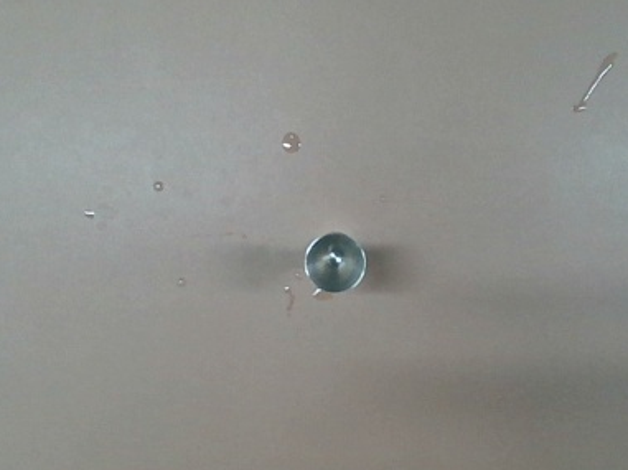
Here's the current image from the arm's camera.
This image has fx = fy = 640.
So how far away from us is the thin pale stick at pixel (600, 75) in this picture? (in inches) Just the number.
23.9
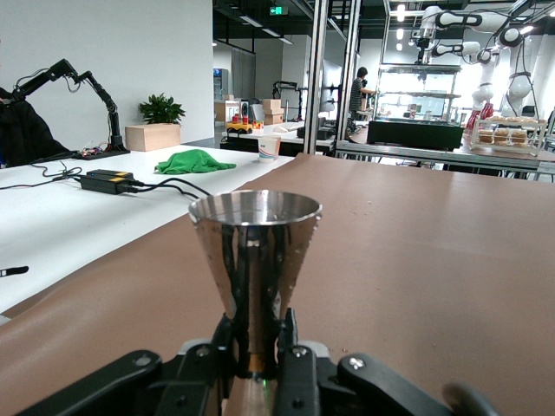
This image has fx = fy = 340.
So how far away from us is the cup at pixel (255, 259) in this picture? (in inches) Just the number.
4.0
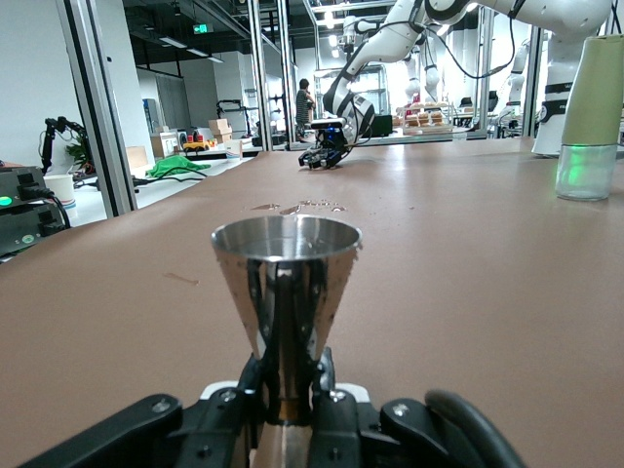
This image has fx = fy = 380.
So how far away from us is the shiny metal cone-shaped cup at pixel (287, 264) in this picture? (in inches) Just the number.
4.0
